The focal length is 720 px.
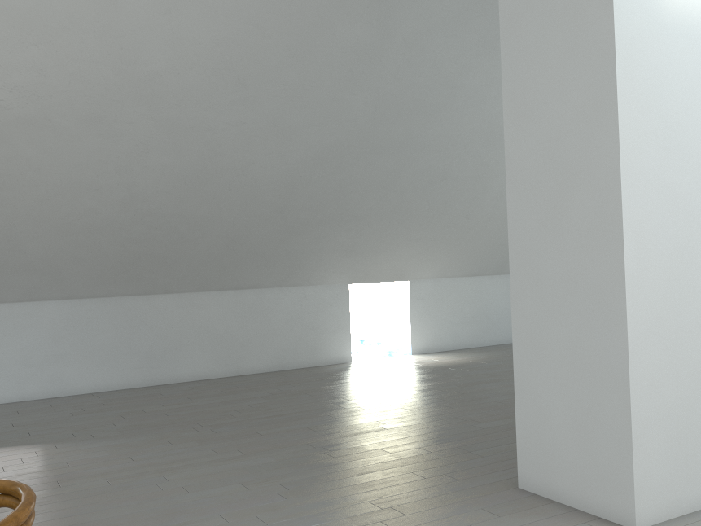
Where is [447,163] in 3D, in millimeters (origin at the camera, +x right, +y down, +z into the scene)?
(947, -977, 7077)

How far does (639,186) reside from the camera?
3199mm

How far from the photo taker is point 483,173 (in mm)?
7446

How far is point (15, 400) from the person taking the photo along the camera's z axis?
6535 mm

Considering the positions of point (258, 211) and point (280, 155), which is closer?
point (280, 155)

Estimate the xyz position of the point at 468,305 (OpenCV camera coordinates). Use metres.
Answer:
(1.50, 0.54, 9.26)

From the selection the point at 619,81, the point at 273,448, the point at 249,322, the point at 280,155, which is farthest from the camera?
the point at 249,322

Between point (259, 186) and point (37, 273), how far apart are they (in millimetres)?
2104

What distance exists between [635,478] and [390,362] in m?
5.13

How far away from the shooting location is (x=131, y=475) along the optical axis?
13.6ft

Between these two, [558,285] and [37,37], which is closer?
[558,285]

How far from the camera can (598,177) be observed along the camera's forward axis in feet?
10.6

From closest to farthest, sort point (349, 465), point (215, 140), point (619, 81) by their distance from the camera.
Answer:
1. point (619, 81)
2. point (349, 465)
3. point (215, 140)

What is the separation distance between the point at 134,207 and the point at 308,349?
112 inches

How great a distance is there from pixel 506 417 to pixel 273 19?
330cm

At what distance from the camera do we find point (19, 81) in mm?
4663

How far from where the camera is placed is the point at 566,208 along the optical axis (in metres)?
3.41

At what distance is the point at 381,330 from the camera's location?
21.9 m

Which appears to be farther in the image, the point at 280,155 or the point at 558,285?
the point at 280,155

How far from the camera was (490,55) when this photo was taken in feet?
19.8

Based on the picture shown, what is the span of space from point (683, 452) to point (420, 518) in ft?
4.01

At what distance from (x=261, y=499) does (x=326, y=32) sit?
3.28m

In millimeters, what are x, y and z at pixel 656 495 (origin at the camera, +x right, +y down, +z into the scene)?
(1337, 1015, 3222)
